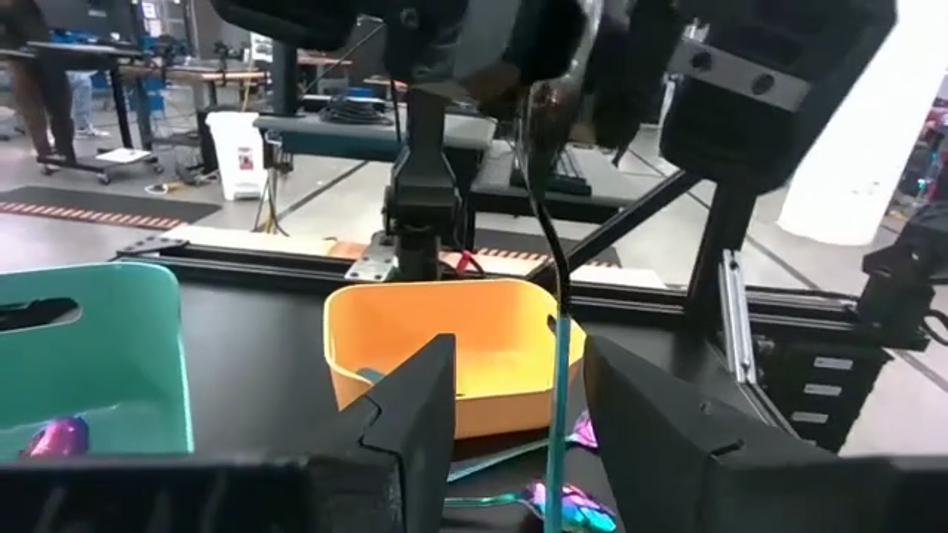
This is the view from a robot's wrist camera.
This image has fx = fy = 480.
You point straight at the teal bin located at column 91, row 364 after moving 296 mm left and 129 mm down.
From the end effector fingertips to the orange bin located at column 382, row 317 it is 349 mm.
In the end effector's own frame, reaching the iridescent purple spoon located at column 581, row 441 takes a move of 71 mm right, 203 mm down and 216 mm forward.
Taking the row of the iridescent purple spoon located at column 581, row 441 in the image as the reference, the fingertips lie above it.
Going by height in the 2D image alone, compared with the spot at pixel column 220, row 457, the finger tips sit higher.
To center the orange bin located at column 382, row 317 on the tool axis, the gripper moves 99 mm left and 137 mm down.
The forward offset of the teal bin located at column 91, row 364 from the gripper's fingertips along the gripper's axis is 207 mm.
